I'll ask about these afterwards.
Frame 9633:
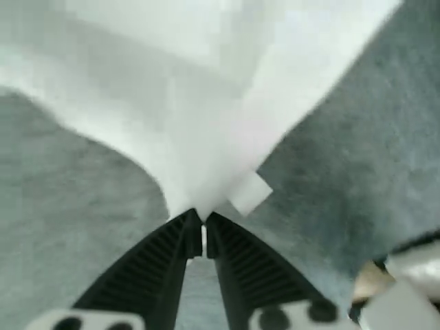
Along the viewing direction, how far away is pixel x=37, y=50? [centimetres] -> Estimated at 15.9 cm.
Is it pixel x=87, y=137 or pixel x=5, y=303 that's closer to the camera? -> Pixel x=87, y=137 is in front.
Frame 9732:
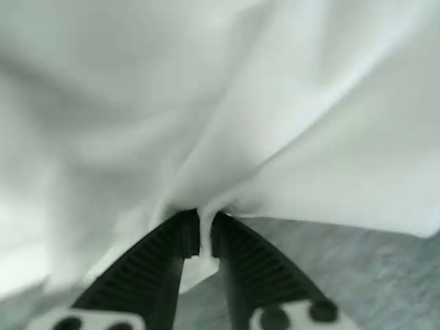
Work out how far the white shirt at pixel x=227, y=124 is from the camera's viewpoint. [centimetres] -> 13.5 cm from the camera.
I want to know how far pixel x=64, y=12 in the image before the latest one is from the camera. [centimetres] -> Depth: 15.5 cm.
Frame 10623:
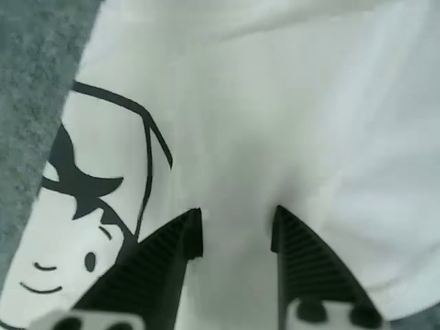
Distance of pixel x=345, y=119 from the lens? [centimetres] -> Somewhere near 13.2 cm.
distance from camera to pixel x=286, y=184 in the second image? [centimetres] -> Looks like 14.8 cm.
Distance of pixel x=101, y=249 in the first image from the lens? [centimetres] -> Around 22.0 cm.
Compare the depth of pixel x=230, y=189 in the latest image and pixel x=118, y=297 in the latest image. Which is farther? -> Pixel x=230, y=189 in the latest image.
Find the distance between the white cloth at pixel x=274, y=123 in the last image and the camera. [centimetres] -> Approximately 13.9 cm.
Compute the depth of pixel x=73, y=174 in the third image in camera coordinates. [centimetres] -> Close to 16.3 cm.
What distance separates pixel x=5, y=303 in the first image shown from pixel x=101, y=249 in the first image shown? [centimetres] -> ~10.1 cm
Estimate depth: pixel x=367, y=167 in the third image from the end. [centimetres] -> It's roughly 19.5 cm from the lens.
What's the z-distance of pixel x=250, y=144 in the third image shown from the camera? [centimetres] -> The camera is 14.1 cm from pixel x=250, y=144 in the third image shown.
